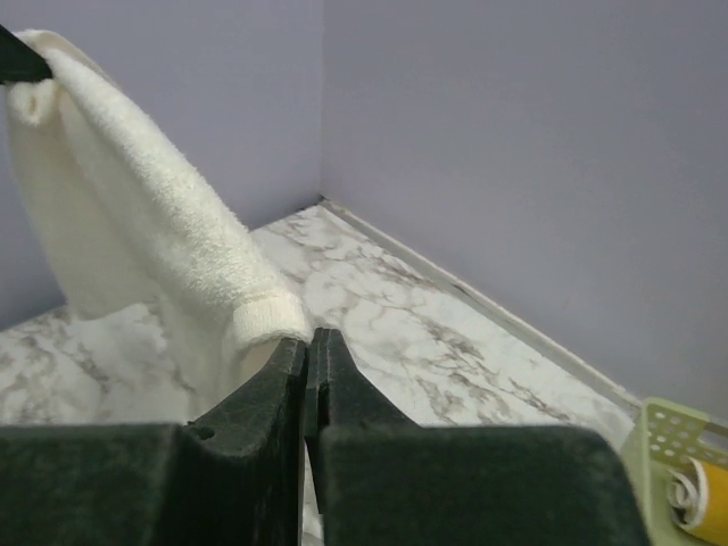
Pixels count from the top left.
Q: What is the true 3D distance from the surface at (283,27) to the surface at (419,101)?
(A) 0.38 m (B) 0.24 m
A: (B)
Q: Estimate how far from the lens the surface at (543,38) is.
(A) 0.56 m (B) 0.30 m
A: (A)
Q: how far behind the surface at (238,424), depth-wise, is the surface at (109,367)?
(A) 0.27 m (B) 0.13 m (C) 1.03 m (D) 0.52 m
A: (D)
Q: Let me know the depth of the surface at (372,294).
(A) 0.47 m (B) 0.75 m
A: (B)
Q: Need the farther of the surface at (72,201) and the surface at (283,27) from the camera.
(A) the surface at (283,27) (B) the surface at (72,201)
A: (A)
Q: how far away is the surface at (419,101) from the camera in this shot
(A) 0.18 m (B) 0.72 m (C) 0.36 m (D) 1.45 m
A: (B)
